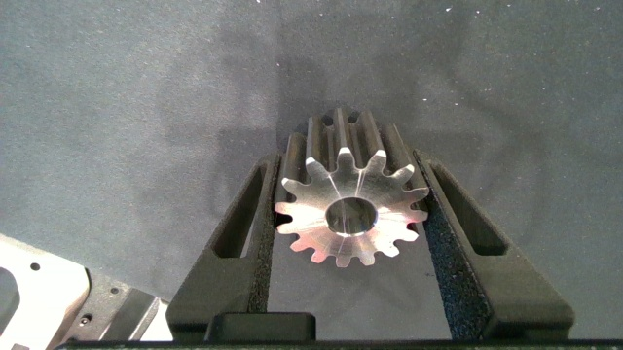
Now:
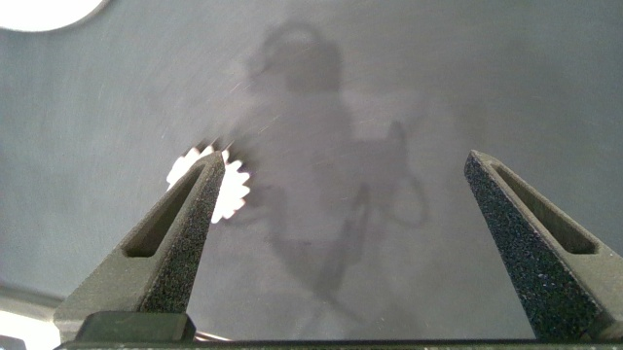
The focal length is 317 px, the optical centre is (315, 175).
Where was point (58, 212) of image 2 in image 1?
[66, 157]
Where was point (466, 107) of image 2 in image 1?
out of view
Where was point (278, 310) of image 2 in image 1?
[348, 332]
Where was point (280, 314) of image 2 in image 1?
[348, 336]
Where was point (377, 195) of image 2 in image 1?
[561, 241]
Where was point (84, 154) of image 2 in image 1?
[116, 75]
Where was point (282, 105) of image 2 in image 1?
[502, 71]
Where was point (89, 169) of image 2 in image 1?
[121, 103]
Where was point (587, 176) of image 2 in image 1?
out of view
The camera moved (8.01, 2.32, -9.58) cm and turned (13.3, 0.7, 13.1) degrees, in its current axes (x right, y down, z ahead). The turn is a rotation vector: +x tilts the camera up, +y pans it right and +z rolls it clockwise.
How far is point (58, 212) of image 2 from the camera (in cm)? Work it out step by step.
Match in image 1: (66, 157)
Lens distortion: small
Corrected for the turn = (66, 157) rotated by (-13.3, -0.7, -13.1) degrees = (62, 291)
Shift in y = 291 - 212 = 79 px
Pixels from centre = 291 - 175 = 116 px
Depth = (focal length * move down - pixels from centre * move ahead) / shift = (317 * 2.32 - 116 * (-9.58)) / 79 = (735.44 - (-1111.28)) / 79 = 1846.72 / 79 = 23.4 cm
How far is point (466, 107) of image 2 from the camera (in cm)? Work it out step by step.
Match in image 1: out of view, so can't triangulate
Depth: about 22.2 cm
